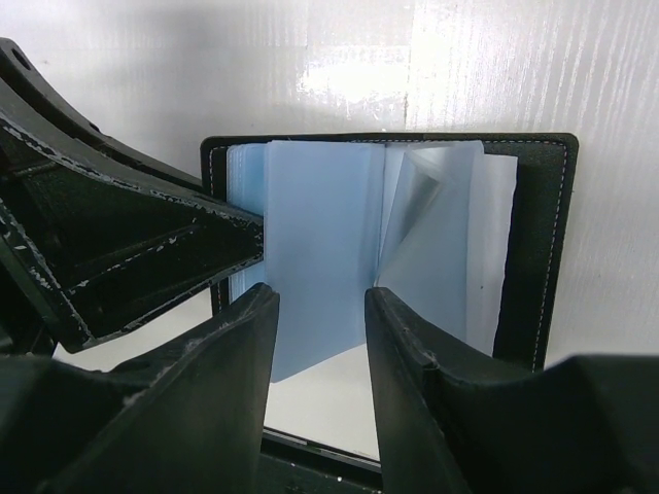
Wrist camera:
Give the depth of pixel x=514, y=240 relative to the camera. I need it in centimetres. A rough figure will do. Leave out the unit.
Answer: 17
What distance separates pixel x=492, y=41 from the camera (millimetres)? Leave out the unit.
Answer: 164
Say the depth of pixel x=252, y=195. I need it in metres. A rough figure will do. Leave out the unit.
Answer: 0.16
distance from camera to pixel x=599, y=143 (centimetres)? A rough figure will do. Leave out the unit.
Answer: 16
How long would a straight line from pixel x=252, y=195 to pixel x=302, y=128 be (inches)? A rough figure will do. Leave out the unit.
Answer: 2
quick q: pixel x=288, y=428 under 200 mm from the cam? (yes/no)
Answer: No
